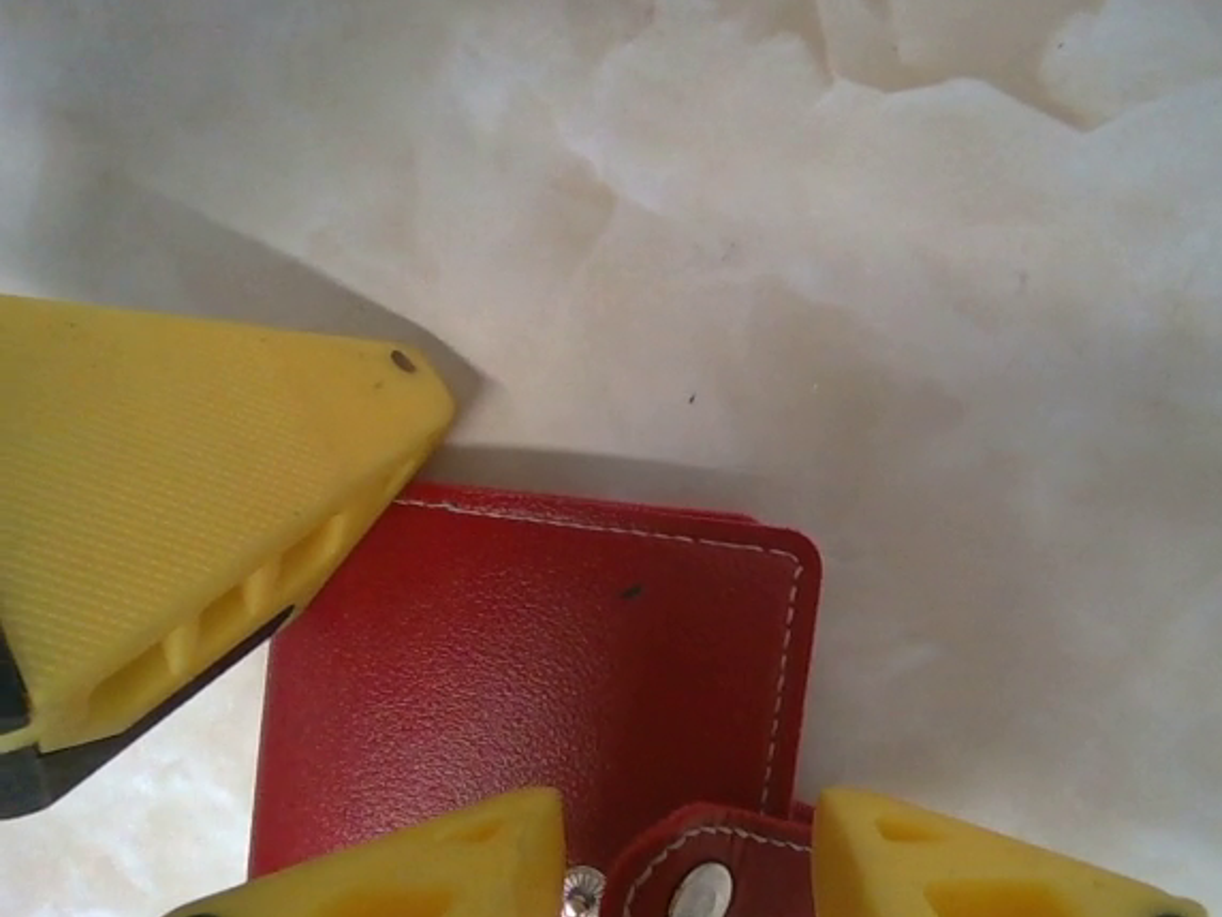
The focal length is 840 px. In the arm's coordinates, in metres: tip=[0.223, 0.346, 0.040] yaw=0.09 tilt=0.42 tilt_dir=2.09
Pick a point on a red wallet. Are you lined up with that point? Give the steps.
Red wallet: pixel (609, 653)
Where the gripper would land: (706, 785)
Offset right in the picture ≈ -0.015 m
Offset up in the picture ≈ 0.014 m
Picture right, in the arm's axes = (cos(yaw), sin(yaw)) = (cos(0.09), sin(0.09)) = (0.996, 0.090)
Picture up, in the arm's axes = (-sin(yaw), cos(yaw)) = (-0.090, 0.996)
Move = offset right · picture right + offset up · picture up = -0.015 · (0.996, 0.090) + 0.014 · (-0.090, 0.996) = (-0.016, 0.013) m
Goal = tip + move = (0.223, 0.346) + (-0.016, 0.013) = (0.207, 0.359) m
Length of the move = √((-0.016)² + 0.013²) = 0.021 m
Lined up (within 0.02 m)? 0.021 ≥ 0.02, so no
